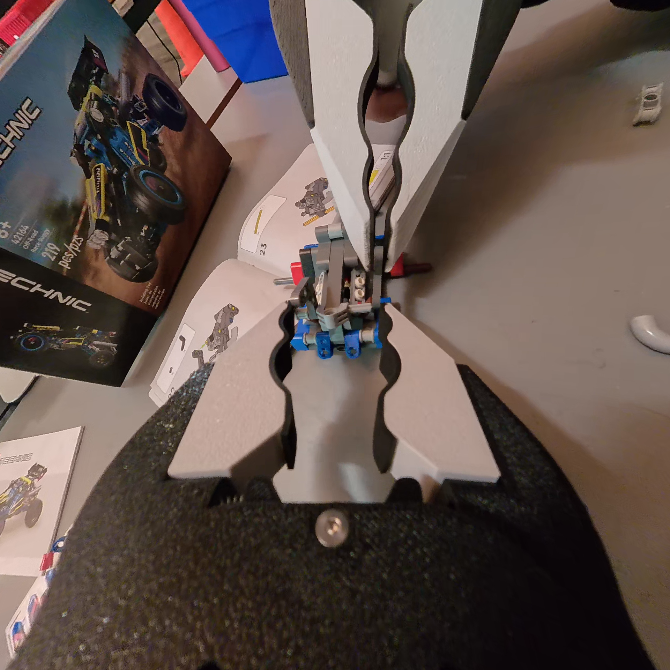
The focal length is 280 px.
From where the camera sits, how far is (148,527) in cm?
5.3

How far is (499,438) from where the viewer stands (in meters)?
0.070

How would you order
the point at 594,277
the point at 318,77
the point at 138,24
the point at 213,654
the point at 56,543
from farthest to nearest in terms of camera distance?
the point at 138,24 > the point at 56,543 > the point at 594,277 > the point at 318,77 > the point at 213,654

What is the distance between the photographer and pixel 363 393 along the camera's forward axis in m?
0.161

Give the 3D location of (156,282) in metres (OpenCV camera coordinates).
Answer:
(-0.159, -0.047, 0.250)

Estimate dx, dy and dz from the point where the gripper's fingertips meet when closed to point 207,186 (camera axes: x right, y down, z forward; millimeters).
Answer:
(-128, -135, 130)

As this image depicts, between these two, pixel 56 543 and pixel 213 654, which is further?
pixel 56 543

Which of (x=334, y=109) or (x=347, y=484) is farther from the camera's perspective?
(x=347, y=484)

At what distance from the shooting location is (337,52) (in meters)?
0.107

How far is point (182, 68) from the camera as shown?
2.499 meters

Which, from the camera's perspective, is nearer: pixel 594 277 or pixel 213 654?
pixel 213 654

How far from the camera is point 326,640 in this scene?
0.038 meters

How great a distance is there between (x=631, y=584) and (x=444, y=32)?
205mm

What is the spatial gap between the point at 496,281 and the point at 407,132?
0.291 feet

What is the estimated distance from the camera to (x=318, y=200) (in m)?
0.223

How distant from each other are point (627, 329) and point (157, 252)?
31.8cm

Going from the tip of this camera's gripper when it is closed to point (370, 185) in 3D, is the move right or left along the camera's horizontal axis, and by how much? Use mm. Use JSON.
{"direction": "right", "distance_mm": 27}

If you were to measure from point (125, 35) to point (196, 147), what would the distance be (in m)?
0.077

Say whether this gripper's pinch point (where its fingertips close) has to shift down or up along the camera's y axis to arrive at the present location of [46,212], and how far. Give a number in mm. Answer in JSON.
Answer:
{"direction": "up", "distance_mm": 65}

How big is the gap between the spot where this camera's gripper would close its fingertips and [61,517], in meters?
0.274

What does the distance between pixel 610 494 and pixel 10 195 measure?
34.0 centimetres

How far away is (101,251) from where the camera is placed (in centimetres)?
21.2

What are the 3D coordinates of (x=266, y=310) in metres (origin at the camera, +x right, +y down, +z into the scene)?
(-0.048, -0.017, 0.197)

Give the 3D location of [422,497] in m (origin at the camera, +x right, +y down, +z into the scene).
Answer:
(0.018, 0.034, 0.058)

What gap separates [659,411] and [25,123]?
0.360m

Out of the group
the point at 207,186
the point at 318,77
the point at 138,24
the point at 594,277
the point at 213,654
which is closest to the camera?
the point at 213,654

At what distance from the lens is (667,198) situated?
0.444ft
